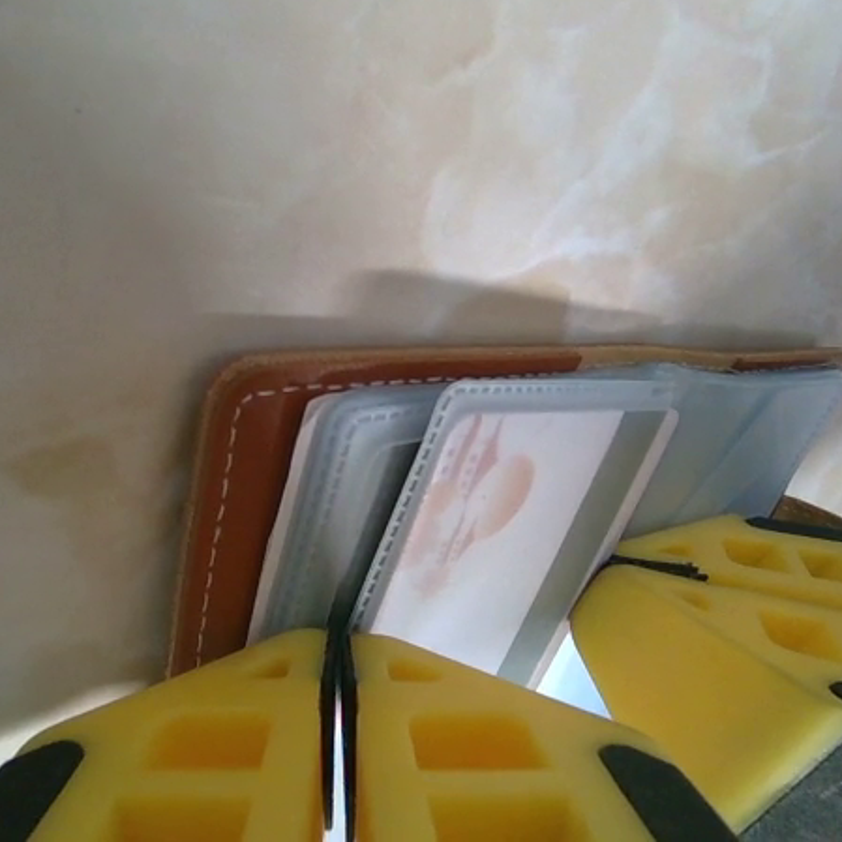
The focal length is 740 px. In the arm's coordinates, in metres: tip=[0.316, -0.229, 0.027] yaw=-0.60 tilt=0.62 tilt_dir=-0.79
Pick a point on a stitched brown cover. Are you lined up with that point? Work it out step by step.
Stitched brown cover: pixel (259, 396)
Where the gripper would land if it went straight down: (290, 605)
Offset right in the image ~ -0.007 m
Offset up in the image ~ 0.040 m
Image right, in the arm's axes = (cos(yaw), sin(yaw)) = (cos(-0.60), sin(-0.60)) = (0.825, -0.565)
Image up, in the arm's axes = (-sin(yaw), cos(yaw)) = (0.565, 0.825)
Move = offset right * image right + offset up * image up = -0.007 * (0.825, -0.565) + 0.040 * (0.565, 0.825) = (0.017, 0.037) m
Goal = tip + move = (0.316, -0.229) + (0.017, 0.037) = (0.333, -0.192) m
Length of the move = sqrt(0.017**2 + 0.037**2) = 0.041 m
Lined up (within 0.02 m)? 0.041 >= 0.02, so no
